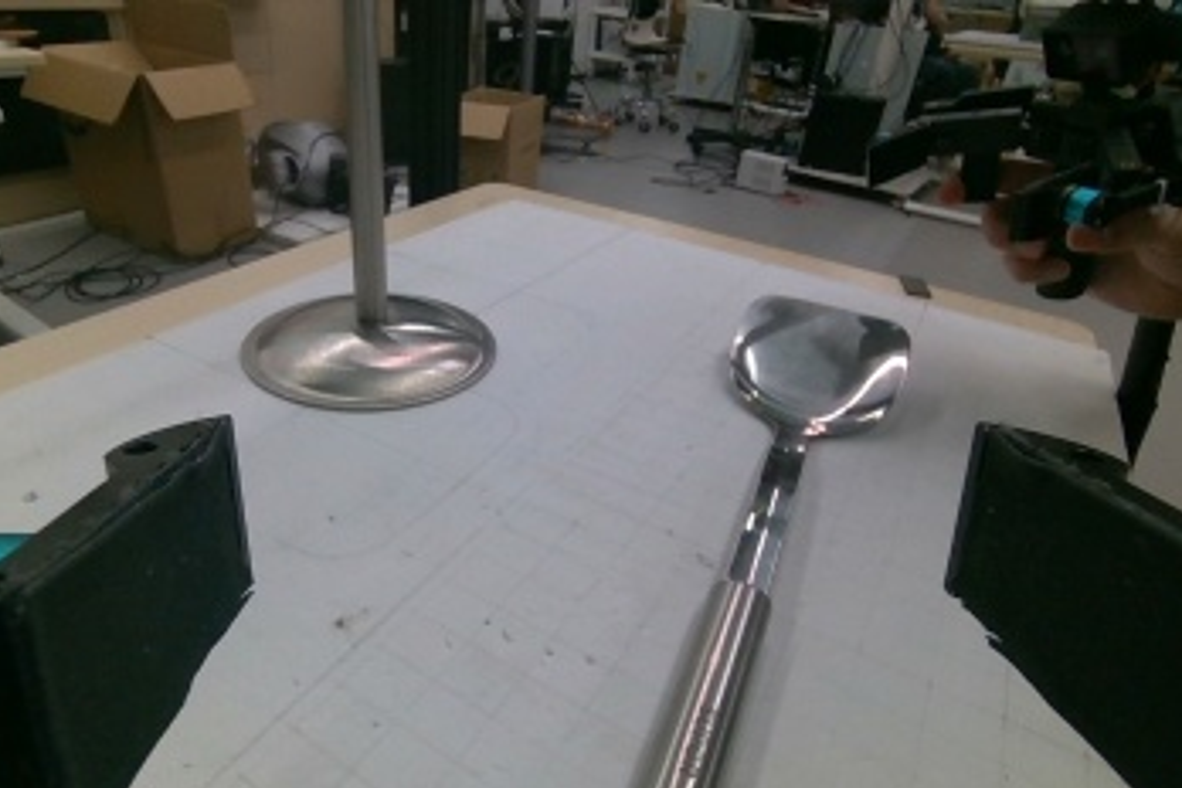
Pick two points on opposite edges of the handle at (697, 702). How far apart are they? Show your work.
Real span ~ 1.9 cm
Edge pixels: (674, 694), (732, 714)
Span in the image = sqrt((732 - 674)**2 + (714 - 694)**2) = 61 px
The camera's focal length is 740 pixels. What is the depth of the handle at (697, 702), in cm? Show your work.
Distance from the camera = focal length * real span / span in the image = 740 * 1.9 / 61 = 23.0 cm
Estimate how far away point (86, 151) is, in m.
2.147
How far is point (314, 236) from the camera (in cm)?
236.4
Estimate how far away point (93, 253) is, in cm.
216.7
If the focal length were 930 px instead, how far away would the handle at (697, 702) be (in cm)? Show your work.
Distance from the camera = focal length * real span / span in the image = 930 * 1.9 / 61 = 29.0 cm
